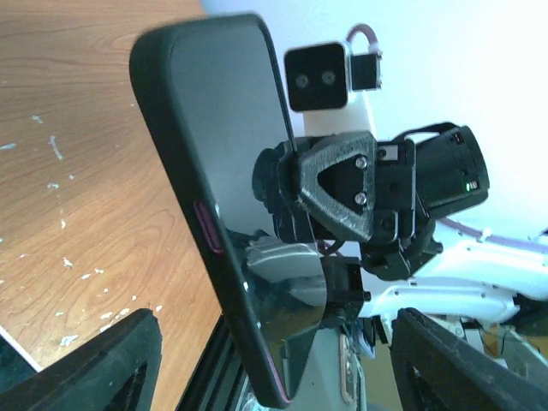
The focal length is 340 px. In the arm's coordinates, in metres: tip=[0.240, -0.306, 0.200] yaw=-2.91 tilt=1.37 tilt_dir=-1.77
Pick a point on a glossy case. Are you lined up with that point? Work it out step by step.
Glossy case: at (223, 128)
Going straight down, the gripper lands: left of the picture
Error right in the picture ≈ -0.036 m (measured parallel to the ground, though from here the point appears right of the landing spot)
Error up in the picture ≈ 0.047 m
Picture right, in the arm's axes = (cos(yaw), sin(yaw)) = (cos(-2.91), sin(-2.91)) = (-0.973, -0.230)
Picture up, in the arm's axes = (-sin(yaw), cos(yaw)) = (0.230, -0.973)
Move = error right × picture right + error up × picture up = -0.036 × (-0.973, -0.230) + 0.047 × (0.230, -0.973) = (0.046, -0.037) m
New position = tip + move = (0.240, -0.306) + (0.046, -0.037) = (0.286, -0.343) m
Distance to move = √(0.046² + (-0.037)²) = 0.059 m
Lined up (within 0.02 m)? 0.059 ≥ 0.02, so no
